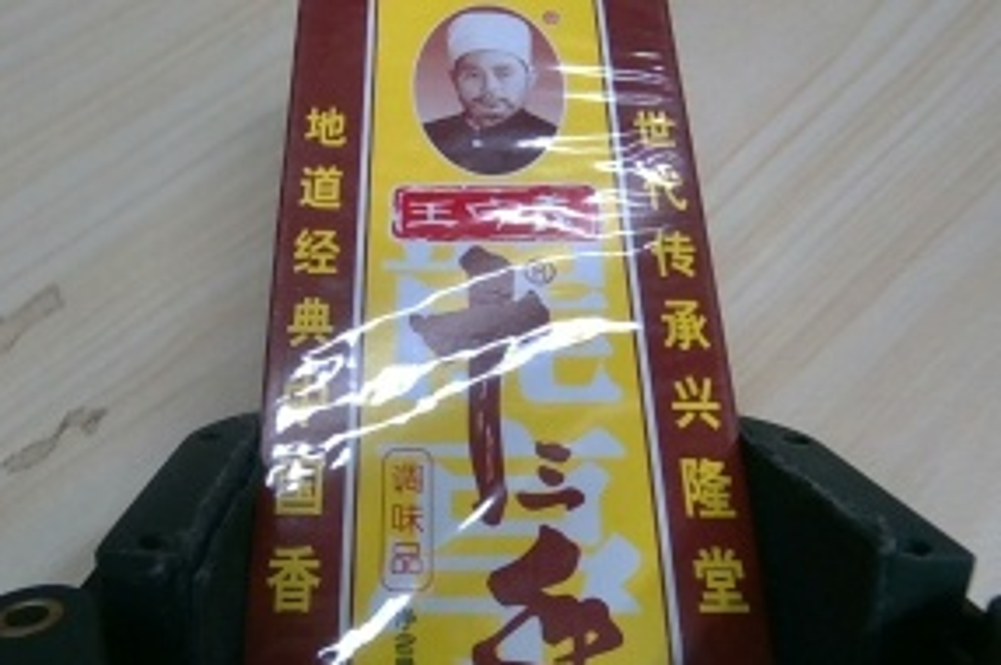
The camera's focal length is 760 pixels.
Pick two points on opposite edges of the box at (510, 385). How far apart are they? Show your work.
Actual span ≈ 5.1 cm
Endpoints: (267, 385), (729, 385)
Apparent span = 729 - 267 = 462 px
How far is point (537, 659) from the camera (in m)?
0.073
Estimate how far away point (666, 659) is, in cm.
7.3
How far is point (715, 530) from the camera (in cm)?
7.8
